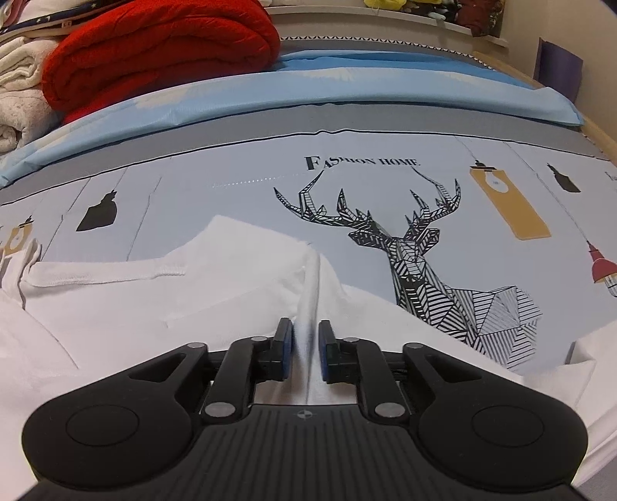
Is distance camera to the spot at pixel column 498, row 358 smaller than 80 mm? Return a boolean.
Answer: False
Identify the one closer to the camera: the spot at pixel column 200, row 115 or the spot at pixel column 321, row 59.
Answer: The spot at pixel column 200, row 115.
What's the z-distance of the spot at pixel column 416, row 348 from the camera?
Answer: 87 mm.
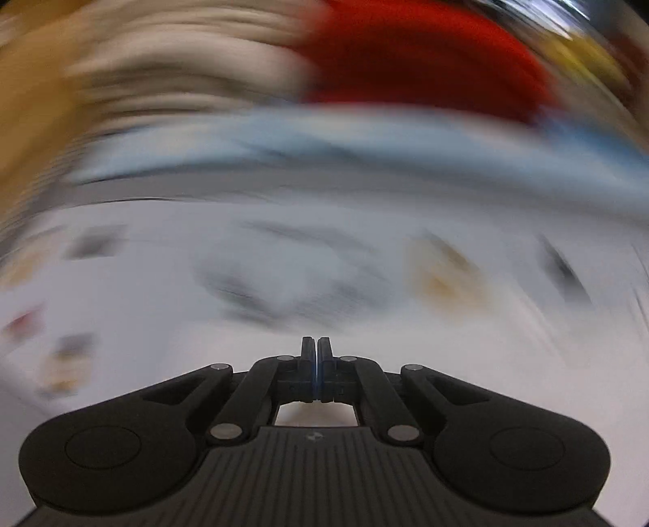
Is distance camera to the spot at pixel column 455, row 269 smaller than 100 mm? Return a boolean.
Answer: False
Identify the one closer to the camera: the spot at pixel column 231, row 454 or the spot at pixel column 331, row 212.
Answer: The spot at pixel column 231, row 454.
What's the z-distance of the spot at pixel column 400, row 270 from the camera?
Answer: 244 mm.
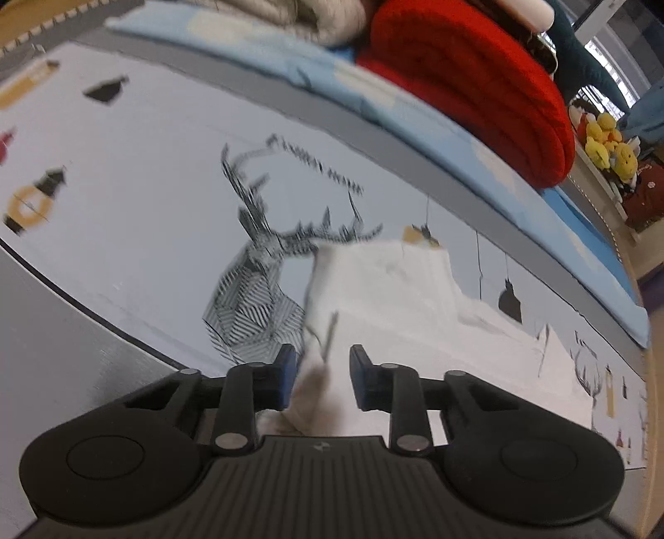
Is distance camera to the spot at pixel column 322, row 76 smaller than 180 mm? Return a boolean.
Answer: False
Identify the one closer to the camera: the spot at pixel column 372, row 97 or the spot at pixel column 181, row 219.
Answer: The spot at pixel column 181, row 219.
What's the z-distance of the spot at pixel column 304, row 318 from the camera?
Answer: 250 mm.
